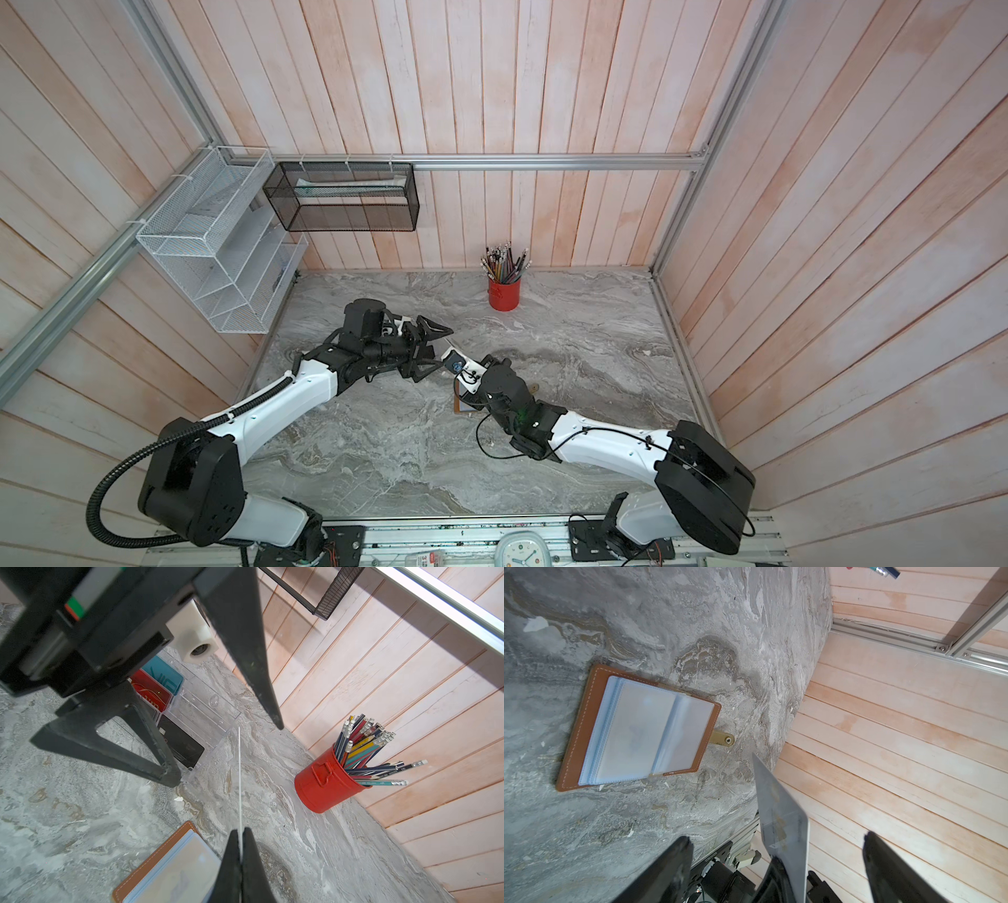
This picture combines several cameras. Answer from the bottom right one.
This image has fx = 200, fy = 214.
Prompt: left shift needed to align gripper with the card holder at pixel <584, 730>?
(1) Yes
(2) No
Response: (1) Yes

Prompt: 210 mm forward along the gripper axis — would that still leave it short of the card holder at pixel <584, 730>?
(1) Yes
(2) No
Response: (2) No

